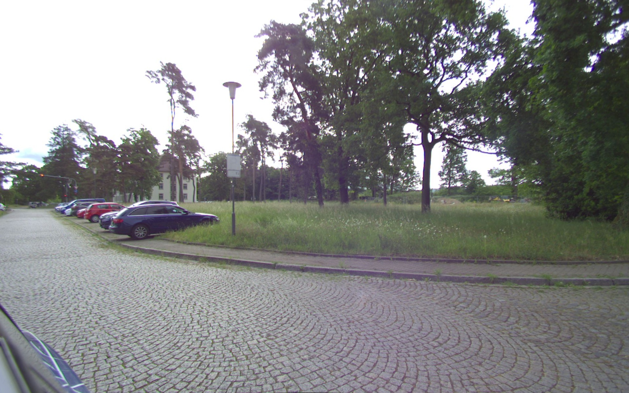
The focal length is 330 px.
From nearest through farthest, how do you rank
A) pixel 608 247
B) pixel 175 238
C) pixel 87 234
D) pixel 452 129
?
pixel 608 247
pixel 175 238
pixel 87 234
pixel 452 129

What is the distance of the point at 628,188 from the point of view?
12.2 meters

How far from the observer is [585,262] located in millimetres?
7428

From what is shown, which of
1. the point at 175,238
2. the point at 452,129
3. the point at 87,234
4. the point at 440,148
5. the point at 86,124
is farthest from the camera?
the point at 86,124

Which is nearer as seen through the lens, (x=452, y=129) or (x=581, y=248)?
(x=581, y=248)

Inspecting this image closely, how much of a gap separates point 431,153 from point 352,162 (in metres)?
16.9

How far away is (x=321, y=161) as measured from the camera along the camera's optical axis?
117 ft

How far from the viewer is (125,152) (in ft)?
207

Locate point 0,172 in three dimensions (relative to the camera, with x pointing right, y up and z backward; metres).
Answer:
(-64.48, 4.65, -68.18)

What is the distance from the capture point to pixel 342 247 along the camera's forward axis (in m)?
9.21

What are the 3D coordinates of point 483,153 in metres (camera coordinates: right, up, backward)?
(12.08, 2.87, -22.73)

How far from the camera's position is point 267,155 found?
77.1 meters

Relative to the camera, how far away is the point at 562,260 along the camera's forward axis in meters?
7.65

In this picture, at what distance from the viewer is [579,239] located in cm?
958

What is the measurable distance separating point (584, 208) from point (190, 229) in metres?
20.0

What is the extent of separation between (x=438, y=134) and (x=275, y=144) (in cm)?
5312

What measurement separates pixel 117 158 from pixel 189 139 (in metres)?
14.5

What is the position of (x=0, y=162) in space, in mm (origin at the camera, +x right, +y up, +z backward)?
(-66314, 6821, -70221)

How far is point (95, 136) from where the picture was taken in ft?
244

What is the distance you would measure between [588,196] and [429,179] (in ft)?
28.6

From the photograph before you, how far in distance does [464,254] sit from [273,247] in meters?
5.19

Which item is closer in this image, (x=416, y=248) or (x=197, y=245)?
(x=416, y=248)

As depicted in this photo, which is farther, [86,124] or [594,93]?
[86,124]
